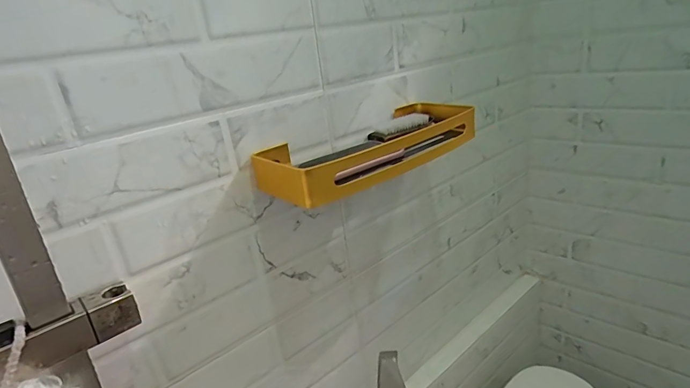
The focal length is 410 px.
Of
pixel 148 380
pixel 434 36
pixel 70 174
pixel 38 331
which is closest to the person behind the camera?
pixel 38 331

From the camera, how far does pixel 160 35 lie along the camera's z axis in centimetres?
41.2

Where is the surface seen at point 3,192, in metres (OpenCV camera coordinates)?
(-0.261, -0.001, 0.313)

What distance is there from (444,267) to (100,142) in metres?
0.66

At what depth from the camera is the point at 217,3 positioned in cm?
43.9

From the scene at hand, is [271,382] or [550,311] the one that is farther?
[550,311]

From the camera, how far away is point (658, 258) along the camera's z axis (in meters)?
0.86

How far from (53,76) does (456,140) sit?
0.48 meters

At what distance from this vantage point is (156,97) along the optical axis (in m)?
0.42

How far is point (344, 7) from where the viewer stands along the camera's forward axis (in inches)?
21.54

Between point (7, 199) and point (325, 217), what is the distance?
14.60 inches

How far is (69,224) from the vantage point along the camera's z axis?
15.45 inches

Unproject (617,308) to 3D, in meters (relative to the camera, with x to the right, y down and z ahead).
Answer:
(0.634, 0.267, 0.952)

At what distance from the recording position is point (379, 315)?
28.38 inches

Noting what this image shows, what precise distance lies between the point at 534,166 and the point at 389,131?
21.13 inches

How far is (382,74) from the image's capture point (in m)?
0.62

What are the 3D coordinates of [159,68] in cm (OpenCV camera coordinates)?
(-18.9, -12.8, 41.7)

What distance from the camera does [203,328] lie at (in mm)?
506

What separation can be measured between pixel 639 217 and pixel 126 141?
95.1 cm

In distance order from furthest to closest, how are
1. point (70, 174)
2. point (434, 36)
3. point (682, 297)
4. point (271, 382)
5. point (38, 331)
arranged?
point (682, 297), point (434, 36), point (271, 382), point (70, 174), point (38, 331)

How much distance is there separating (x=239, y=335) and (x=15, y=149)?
0.33 m

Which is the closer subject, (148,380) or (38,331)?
(38,331)
